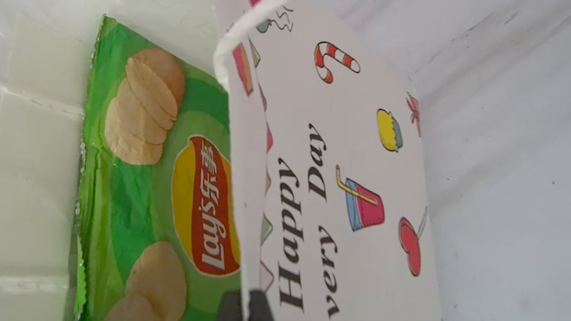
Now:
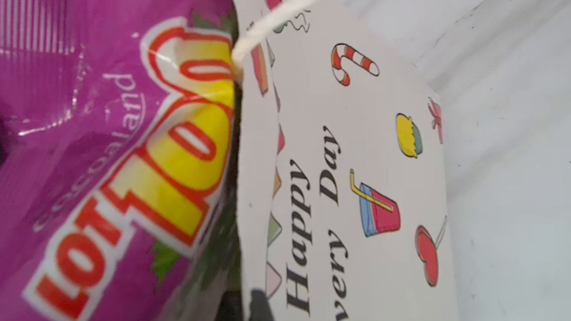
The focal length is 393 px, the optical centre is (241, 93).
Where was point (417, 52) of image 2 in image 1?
[413, 66]
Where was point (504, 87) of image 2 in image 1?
[494, 106]
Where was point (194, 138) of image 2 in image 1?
moved
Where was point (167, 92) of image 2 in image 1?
moved
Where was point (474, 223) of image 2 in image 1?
[459, 235]
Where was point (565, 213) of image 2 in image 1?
[545, 231]
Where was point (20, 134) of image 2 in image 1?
moved
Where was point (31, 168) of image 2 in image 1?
moved
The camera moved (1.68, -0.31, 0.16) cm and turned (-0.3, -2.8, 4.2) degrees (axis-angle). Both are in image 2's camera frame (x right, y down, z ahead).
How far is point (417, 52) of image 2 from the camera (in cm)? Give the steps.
Match in image 1: (413, 66)
Lens distortion: small
Without the rotation = (413, 66) rotated by (0.3, 2.8, -4.2) degrees = (434, 50)
Disparity in x = 434 - 417 = 17 px
Pixels from centre = 434 - 241 = 193 px
Depth = (focal length * move right - pixels from centre * move ahead) / disparity = (393 * 1.68 - 193 * 0.16) / 17 = (660.24 - 30.88) / 17 = 629.36 / 17 = 37.0 cm
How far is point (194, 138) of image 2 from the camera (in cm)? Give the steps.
Match in image 1: it moved, so can't triangulate
Depth ≈ 9.1 cm
